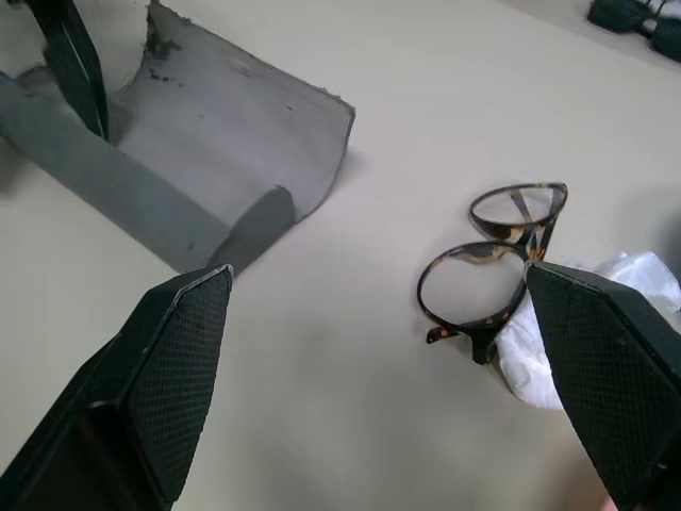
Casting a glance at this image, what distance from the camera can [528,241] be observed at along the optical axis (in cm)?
21.9

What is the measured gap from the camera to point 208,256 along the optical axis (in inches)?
6.09

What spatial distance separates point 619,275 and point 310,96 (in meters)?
0.16

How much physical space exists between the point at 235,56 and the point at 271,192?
9.8 centimetres

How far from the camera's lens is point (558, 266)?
0.303 ft

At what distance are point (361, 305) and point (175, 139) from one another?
0.462 ft

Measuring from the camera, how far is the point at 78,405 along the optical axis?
5.5 centimetres

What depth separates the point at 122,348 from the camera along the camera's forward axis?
2.45 inches

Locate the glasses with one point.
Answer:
[492, 266]

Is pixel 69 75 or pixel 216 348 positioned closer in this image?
pixel 216 348

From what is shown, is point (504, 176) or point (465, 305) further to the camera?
point (504, 176)

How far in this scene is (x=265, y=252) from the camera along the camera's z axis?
19.9 centimetres

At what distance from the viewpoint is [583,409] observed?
0.250 feet

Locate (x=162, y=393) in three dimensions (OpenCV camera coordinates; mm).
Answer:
(-27, 22, 65)

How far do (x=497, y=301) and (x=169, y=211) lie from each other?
0.15 meters

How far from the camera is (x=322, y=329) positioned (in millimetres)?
177

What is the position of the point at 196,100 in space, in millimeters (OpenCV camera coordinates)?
(-82, -89, 245)
